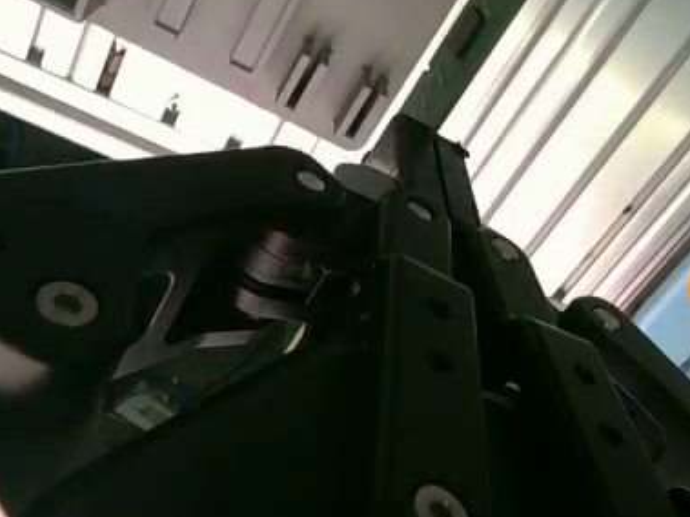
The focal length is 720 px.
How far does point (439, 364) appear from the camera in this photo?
0.09 meters

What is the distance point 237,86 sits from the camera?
0.40 m

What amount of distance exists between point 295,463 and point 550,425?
0.03 metres

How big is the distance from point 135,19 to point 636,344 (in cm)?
33.5

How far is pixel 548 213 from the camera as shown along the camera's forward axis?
45.0cm

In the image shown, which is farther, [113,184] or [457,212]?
[457,212]

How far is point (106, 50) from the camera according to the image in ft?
1.30

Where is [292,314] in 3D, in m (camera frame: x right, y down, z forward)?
(-0.008, 0.009, 0.114)

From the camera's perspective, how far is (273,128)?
42.3 centimetres

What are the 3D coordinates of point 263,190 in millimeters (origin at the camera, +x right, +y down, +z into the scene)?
(-12, -10, 109)

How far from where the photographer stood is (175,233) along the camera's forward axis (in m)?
0.09

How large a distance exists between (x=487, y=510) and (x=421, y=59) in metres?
0.35

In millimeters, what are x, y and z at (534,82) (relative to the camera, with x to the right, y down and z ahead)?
(107, -100, 400)

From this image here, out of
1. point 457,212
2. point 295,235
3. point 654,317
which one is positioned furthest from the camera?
point 654,317

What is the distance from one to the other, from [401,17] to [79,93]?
189mm

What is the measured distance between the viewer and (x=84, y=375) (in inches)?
2.87

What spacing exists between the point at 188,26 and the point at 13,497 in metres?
0.35

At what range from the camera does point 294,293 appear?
11.6 cm

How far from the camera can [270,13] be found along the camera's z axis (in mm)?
365

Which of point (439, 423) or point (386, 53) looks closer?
point (439, 423)

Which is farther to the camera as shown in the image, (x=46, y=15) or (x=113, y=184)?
(x=46, y=15)

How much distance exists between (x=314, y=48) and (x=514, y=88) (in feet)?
0.38

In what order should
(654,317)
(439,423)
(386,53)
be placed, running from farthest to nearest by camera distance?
(654,317)
(386,53)
(439,423)
